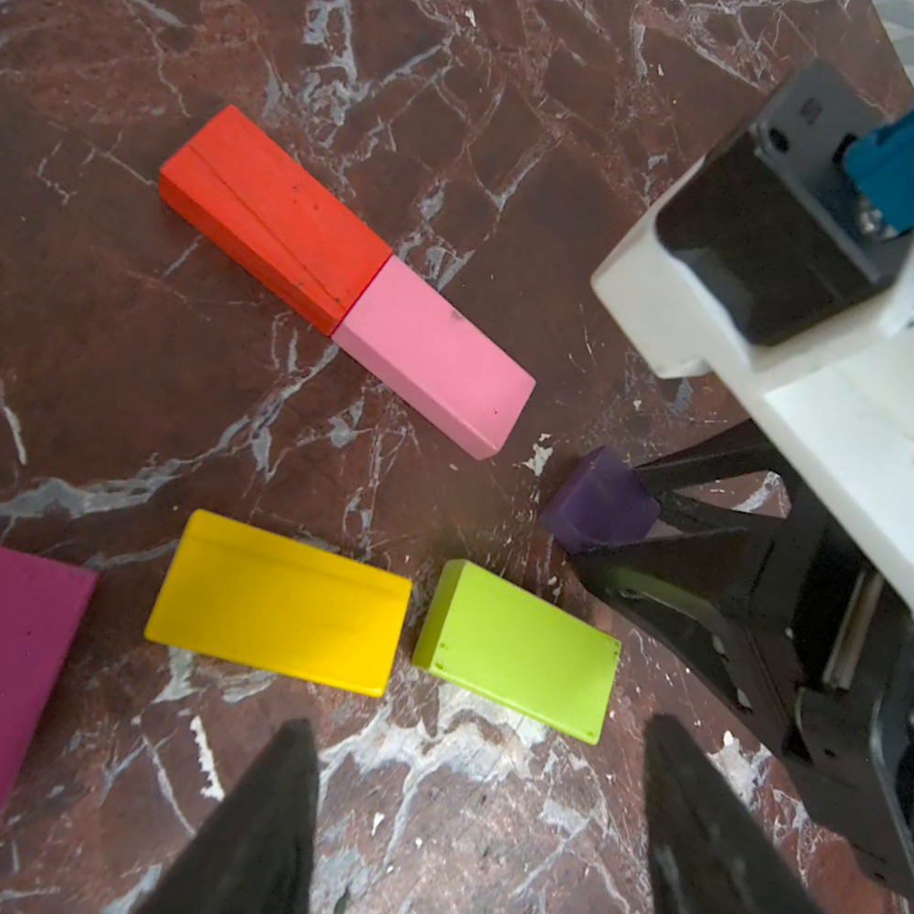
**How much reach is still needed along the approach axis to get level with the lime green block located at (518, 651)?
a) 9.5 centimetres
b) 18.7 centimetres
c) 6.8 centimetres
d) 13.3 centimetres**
c) 6.8 centimetres

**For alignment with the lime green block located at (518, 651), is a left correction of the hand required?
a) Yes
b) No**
b) No

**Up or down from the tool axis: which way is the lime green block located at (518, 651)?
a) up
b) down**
b) down

